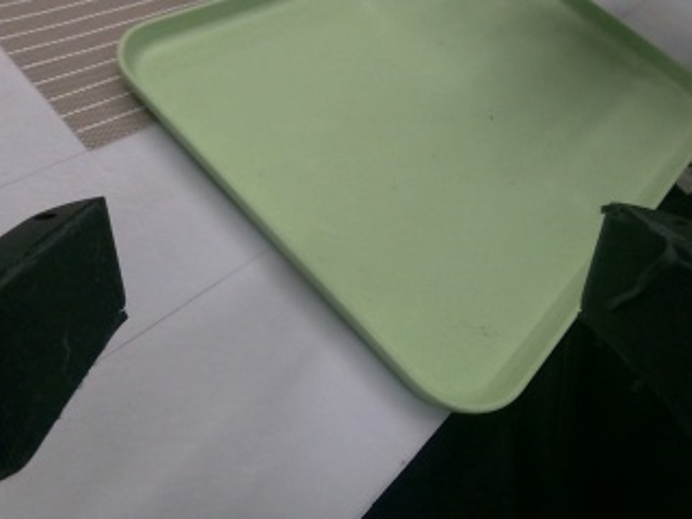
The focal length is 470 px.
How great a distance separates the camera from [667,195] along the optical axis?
329 millimetres

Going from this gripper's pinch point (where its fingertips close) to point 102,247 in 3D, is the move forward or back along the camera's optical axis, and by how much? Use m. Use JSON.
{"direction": "back", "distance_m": 0.026}

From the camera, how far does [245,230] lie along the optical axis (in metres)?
0.218

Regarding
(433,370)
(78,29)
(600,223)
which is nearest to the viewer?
(433,370)

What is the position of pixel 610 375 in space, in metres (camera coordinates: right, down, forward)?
(0.131, 0.057, 0.239)

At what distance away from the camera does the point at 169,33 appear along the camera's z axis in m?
0.262

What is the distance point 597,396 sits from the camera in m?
0.235

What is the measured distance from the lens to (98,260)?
81mm

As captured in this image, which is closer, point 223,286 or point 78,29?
point 223,286

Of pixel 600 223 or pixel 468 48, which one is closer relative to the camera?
pixel 600 223

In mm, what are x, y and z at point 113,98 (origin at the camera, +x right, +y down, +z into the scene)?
(-120, -83, 235)

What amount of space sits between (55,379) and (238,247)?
146mm

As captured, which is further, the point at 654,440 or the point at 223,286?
the point at 654,440

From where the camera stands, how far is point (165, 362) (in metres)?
0.178

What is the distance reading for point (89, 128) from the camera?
0.222 meters

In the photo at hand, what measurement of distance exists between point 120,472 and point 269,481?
51mm

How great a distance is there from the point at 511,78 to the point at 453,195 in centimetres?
13.1

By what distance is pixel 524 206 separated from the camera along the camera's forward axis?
27.5cm

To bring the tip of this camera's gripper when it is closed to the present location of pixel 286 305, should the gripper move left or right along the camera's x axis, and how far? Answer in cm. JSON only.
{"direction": "left", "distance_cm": 2.5}

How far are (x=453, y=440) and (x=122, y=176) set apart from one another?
18.9 cm

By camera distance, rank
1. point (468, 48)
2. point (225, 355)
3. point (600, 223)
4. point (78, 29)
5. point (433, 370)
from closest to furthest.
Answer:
point (225, 355) < point (433, 370) < point (78, 29) < point (600, 223) < point (468, 48)

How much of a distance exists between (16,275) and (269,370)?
0.444ft

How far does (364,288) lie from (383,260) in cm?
2.0

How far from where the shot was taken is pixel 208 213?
218 millimetres

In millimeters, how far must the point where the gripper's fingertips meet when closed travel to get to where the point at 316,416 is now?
102

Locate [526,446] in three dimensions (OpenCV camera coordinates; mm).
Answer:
(79, 82, 210)

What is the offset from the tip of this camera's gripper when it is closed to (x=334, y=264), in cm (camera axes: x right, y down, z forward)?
(-0.5, 0.7, 11.2)
